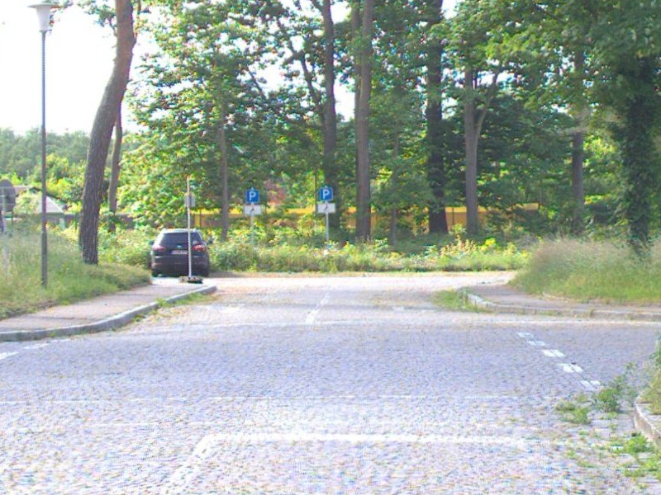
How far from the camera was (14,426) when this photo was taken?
2162cm

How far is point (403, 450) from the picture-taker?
745 inches

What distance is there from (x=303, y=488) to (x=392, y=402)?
7.69 metres

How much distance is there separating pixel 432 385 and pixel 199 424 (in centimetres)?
506

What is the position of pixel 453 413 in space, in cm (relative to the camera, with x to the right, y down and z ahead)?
(96, 129, 2212)

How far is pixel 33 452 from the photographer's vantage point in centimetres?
1900

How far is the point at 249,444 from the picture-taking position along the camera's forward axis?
19228 mm

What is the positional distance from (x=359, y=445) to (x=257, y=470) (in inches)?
83.7

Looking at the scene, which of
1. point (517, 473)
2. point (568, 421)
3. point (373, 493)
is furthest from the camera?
point (568, 421)

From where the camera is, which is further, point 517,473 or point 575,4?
point 575,4

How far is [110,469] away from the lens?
57.3ft

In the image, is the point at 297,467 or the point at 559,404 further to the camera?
the point at 559,404

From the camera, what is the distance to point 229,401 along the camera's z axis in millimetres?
23959

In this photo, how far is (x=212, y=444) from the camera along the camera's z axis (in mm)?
19227

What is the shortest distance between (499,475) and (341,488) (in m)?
1.30

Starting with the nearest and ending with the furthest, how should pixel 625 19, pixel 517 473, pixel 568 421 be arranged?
pixel 517 473, pixel 568 421, pixel 625 19

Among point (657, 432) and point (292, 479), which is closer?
point (292, 479)

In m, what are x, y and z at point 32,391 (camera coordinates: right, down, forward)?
(-2.69, 1.29, 25.60)

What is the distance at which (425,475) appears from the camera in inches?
669

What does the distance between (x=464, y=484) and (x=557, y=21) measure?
123 feet

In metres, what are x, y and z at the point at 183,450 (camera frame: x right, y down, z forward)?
(-0.97, 1.33, 18.71)

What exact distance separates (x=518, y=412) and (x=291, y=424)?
7.25 feet

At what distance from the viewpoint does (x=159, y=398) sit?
2428 centimetres
